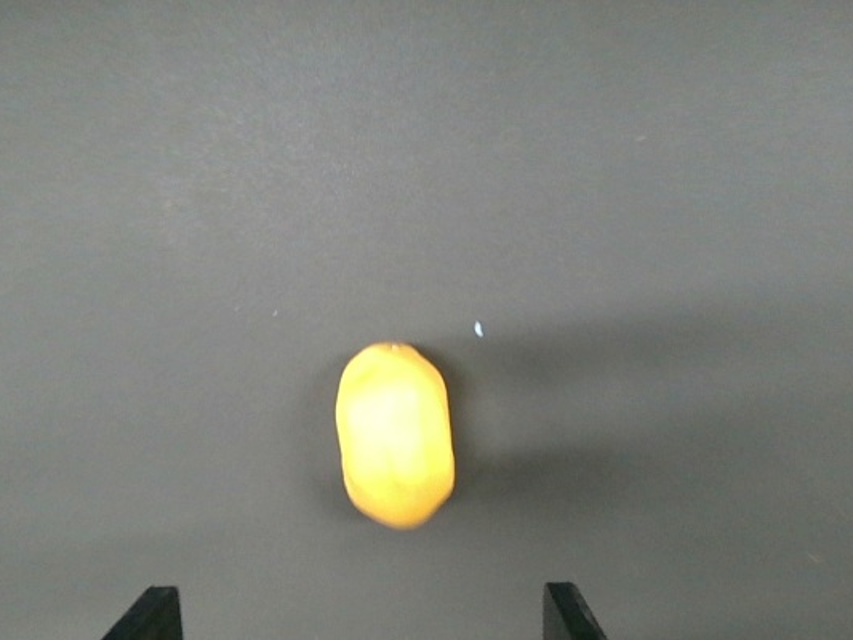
Am I right that the potato @ (394,434) is wider than 4.5 in? no
What's the real length of the potato @ (394,434), longest dimension? 3.5 in.
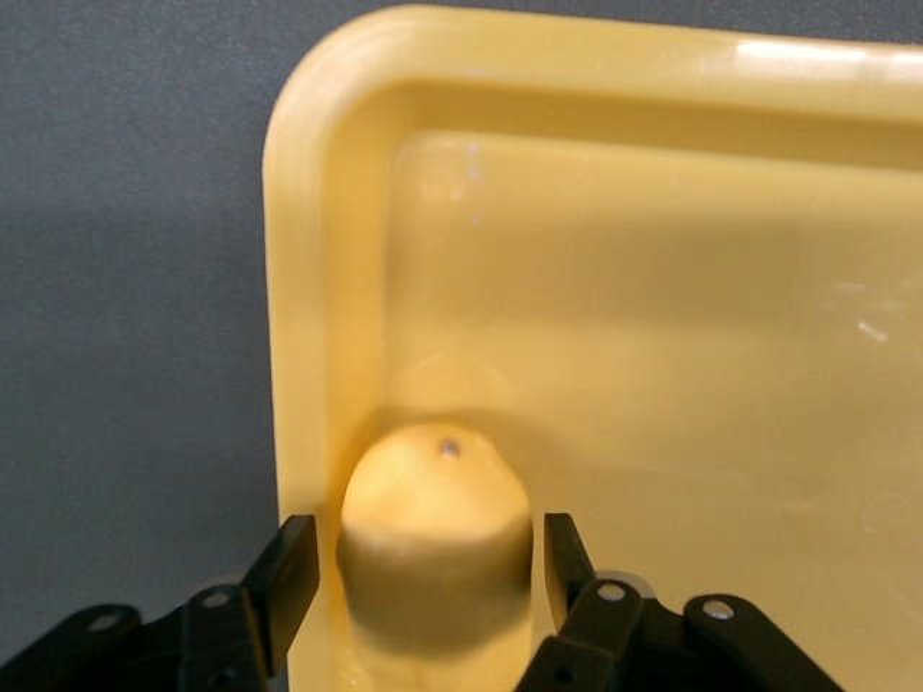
Am I right that the smooth yellow-tan oval potato @ (436,512) is wider than 1 in? yes
